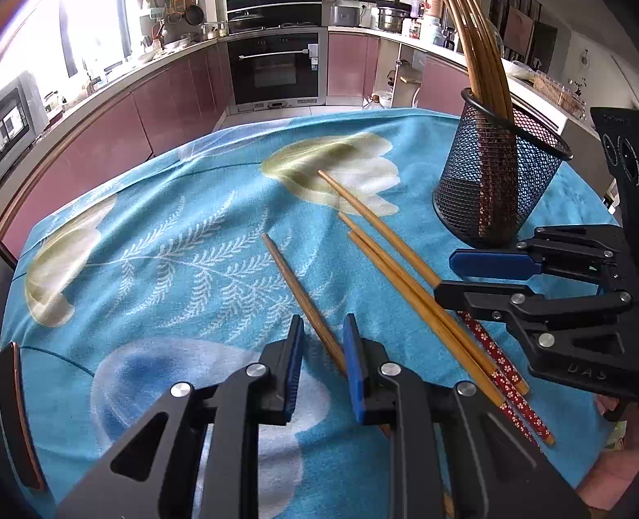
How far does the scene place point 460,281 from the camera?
11.6cm

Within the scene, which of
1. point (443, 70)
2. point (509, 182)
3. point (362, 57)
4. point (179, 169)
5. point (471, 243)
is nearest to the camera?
point (509, 182)

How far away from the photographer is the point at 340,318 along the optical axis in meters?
0.134

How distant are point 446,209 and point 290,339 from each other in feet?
0.484

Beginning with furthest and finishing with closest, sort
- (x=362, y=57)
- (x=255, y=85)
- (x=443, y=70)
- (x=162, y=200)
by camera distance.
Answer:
(x=255, y=85), (x=362, y=57), (x=443, y=70), (x=162, y=200)

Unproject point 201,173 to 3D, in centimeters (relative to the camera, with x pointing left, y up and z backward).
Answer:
(10.9, 7.9, -20.4)

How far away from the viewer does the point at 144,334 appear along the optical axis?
0.398ft

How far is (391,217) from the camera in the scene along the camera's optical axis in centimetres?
17.8

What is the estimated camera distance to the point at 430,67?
842 millimetres

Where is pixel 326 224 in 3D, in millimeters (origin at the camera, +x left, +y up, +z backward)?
(-5, 24, -172)

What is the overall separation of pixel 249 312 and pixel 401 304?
0.086m

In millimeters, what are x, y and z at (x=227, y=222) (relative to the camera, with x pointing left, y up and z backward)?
(65, 26, -170)

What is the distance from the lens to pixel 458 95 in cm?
72.1

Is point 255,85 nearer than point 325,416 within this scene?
No

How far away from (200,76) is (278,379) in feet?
6.110

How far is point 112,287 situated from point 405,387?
192mm

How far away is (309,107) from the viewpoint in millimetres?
1989

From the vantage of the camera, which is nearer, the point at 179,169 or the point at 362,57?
the point at 179,169

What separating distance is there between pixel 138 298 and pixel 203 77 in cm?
184.7

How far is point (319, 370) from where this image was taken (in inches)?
4.61

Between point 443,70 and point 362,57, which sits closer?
point 443,70

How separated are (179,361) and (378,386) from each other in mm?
106
